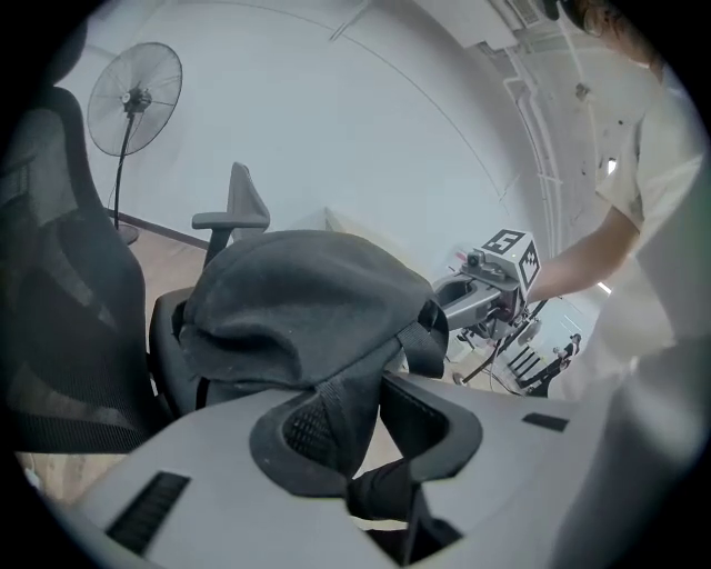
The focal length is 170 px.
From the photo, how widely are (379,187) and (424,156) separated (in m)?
0.563

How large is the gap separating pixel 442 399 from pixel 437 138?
78.58 inches

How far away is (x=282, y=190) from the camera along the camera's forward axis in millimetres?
1179

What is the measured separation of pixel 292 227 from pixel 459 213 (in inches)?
73.91

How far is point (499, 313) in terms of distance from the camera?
0.649 ft

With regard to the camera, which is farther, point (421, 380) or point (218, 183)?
point (218, 183)

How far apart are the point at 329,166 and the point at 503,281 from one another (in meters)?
1.449

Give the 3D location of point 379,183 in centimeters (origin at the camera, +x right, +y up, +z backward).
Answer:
(18.9, 92.6, -136.2)

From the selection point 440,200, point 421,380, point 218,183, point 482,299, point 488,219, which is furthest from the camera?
point 488,219

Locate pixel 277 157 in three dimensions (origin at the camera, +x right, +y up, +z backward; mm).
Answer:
(-620, 991, -1018)

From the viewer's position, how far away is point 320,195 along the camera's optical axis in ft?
4.235

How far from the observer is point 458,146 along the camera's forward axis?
127.5cm

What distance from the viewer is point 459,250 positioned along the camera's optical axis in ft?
6.892

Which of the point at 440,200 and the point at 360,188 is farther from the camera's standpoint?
the point at 440,200

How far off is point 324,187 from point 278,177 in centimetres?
38.6

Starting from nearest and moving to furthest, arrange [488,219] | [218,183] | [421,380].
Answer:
[421,380]
[218,183]
[488,219]

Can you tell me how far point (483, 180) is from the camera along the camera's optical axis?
5.137 feet

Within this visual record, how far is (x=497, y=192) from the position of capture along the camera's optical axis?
170.4 cm

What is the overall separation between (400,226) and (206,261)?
1.643 metres

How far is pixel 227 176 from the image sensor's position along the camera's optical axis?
96.6 cm

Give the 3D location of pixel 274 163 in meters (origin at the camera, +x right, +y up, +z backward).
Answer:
(-0.642, 0.948, -1.042)

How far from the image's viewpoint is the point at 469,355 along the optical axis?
7.673 feet

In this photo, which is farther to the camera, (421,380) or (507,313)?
(507,313)
